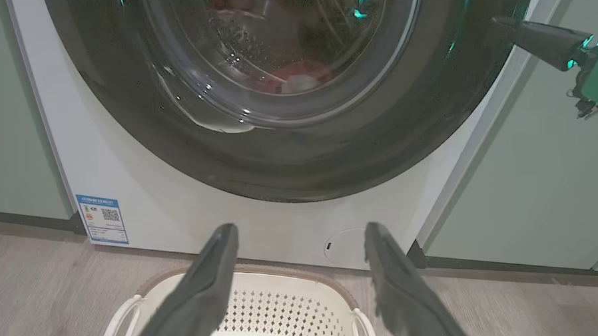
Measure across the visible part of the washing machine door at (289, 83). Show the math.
Real size ≈ 48.1 cm
Edges: (86, 83), (492, 83)
Size in pixels = 492 − 86 = 406 px
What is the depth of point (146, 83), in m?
0.41
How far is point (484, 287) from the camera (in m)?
0.74
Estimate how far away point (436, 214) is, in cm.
61.1
